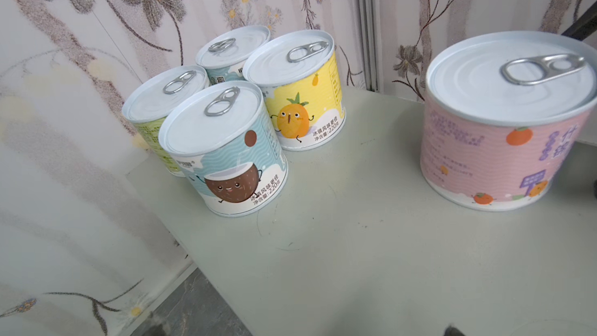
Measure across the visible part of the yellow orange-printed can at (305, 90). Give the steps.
Real size ≈ 9.5 cm
Opposite edges: (278, 37), (331, 138)
Size in pixels = sqrt((331 - 278)^2 + (138 - 37)^2) = 114 px
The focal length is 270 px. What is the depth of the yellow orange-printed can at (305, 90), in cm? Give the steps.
Depth = focal length * real size / size in pixels = 270 * 9.5 / 114 = 22.5 cm
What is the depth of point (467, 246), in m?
0.150
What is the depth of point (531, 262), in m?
0.137
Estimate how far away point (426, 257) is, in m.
0.152
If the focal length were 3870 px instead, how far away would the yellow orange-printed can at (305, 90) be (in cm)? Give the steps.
Depth = focal length * real size / size in pixels = 3870 * 9.5 / 114 = 322.5 cm
